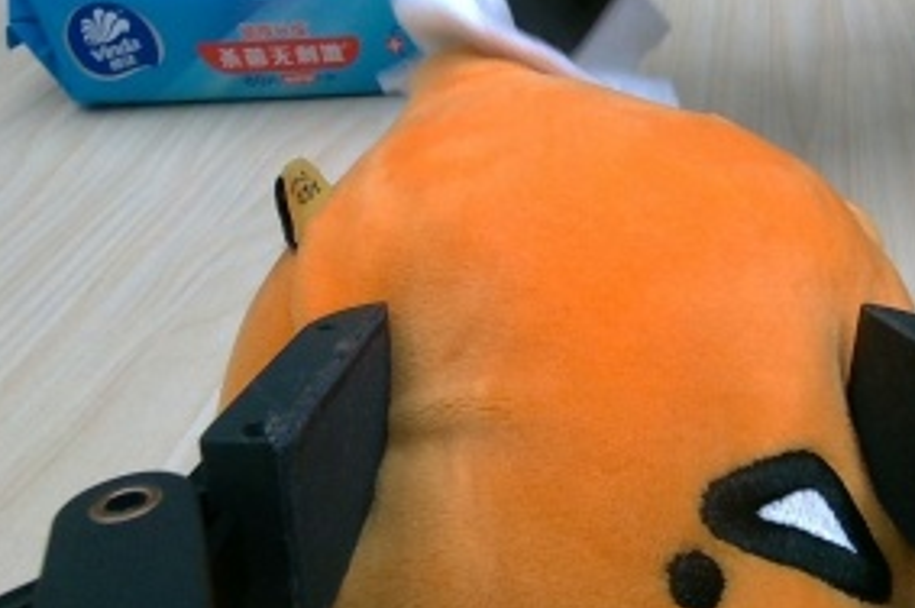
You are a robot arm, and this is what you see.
What is the distance between the camera and the orange plush toy at (632, 538)?
Options: 7.5 centimetres | 15.4 centimetres
Answer: 7.5 centimetres
Length of the stitched black-and-white eye at (780, 512) in cm?
Answer: 1.8 centimetres
how far away is the stitched black-and-white eye at (780, 512) from the small yellow tag at (305, 189)
Options: 25.9 centimetres | 14.4 centimetres | 8.0 centimetres | 4.5 centimetres
Answer: 8.0 centimetres
Please identify which of the stitched black-and-white eye at (780, 512) and the small yellow tag at (305, 189) is nearest the camera.
Options: the stitched black-and-white eye | the small yellow tag
Answer: the stitched black-and-white eye
